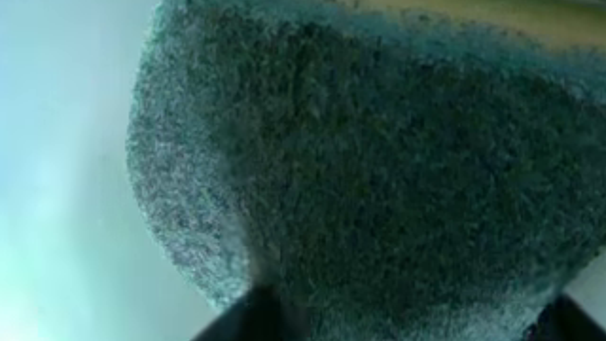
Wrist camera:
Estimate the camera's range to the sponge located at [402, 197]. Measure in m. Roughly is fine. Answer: Approx. 0.07 m
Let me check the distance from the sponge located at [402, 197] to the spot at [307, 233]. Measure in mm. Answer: Approx. 14 mm
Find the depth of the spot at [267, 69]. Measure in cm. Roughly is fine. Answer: Approx. 7 cm
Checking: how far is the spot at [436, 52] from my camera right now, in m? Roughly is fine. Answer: Approx. 0.06 m
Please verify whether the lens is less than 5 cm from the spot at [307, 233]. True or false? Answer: False
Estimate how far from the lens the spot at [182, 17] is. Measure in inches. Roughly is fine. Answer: Approx. 3 in
